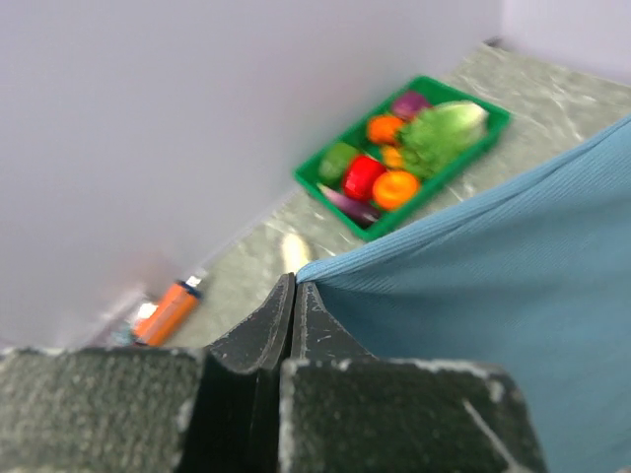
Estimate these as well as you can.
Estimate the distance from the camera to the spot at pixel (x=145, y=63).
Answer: 52.4cm
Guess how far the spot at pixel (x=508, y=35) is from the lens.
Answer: 92.0cm
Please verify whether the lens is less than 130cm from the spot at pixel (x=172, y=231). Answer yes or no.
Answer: Yes
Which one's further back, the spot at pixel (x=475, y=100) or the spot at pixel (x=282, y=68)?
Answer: The spot at pixel (x=475, y=100)
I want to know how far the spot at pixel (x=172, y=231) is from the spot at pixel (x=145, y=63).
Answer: 30.1cm
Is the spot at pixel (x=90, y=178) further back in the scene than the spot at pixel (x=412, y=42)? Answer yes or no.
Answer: No
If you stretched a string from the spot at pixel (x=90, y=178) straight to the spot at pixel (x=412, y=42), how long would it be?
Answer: 66.4cm
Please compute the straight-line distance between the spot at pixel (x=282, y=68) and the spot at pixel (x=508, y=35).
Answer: 61.9cm
